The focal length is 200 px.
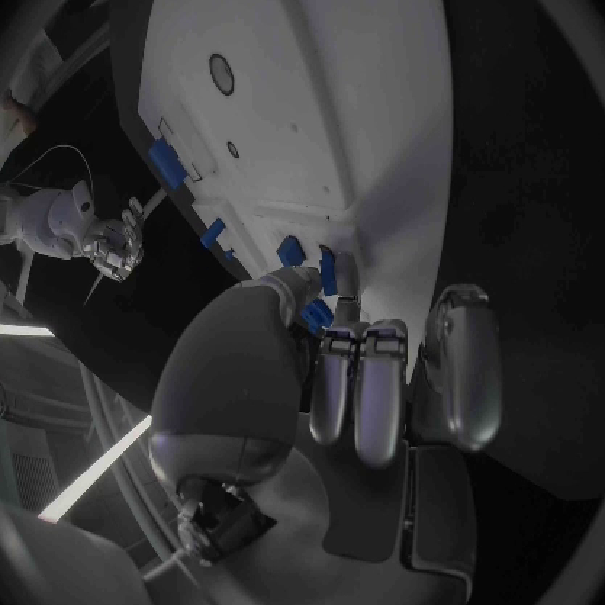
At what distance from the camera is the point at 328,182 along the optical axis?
0.311 feet

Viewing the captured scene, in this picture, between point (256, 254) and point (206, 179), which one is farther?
point (256, 254)

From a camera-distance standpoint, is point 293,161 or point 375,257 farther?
point 375,257

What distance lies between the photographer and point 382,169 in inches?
3.12

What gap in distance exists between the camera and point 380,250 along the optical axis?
11.7 centimetres

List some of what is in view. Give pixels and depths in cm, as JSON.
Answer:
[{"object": "board", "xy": [317, 84], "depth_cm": 6.1}]

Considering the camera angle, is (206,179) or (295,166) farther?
(206,179)

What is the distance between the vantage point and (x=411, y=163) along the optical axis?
67mm

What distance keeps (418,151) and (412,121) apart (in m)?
0.011

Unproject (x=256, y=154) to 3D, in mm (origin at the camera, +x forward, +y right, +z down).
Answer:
(116, -31, -79)

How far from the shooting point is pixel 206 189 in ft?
0.822

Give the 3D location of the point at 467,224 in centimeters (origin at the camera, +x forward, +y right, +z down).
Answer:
(6.7, 7.5, -2.9)

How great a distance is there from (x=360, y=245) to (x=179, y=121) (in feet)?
0.630

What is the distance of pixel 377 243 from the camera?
0.379 feet

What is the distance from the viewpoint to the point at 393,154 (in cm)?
7.0

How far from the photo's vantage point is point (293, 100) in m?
0.070

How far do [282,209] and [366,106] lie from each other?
0.358 feet

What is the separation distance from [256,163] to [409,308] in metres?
0.141
